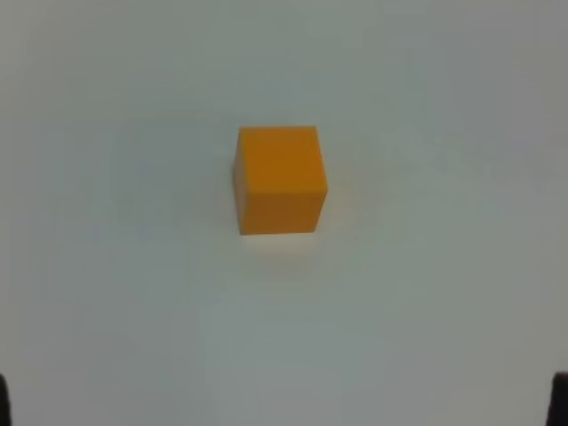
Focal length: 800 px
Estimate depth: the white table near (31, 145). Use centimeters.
About 40.4 cm.
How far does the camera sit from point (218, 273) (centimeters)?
About 37.6 cm.
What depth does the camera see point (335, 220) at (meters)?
About 0.403 m.
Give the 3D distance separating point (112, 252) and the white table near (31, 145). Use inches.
About 3.0 in.
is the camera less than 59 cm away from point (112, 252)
Yes.
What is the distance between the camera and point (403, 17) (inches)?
About 19.6 in.
